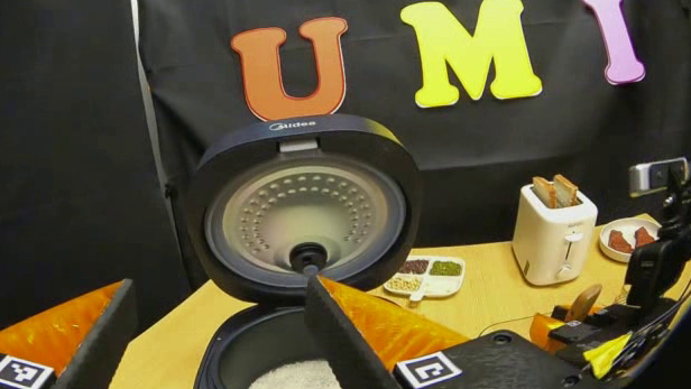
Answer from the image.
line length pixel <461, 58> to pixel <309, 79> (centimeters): 38
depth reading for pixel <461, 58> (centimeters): 77
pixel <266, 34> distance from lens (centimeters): 81
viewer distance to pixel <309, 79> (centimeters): 83
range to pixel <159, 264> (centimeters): 99
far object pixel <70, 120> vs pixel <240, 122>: pixel <240, 122>
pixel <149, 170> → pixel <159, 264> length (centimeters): 34
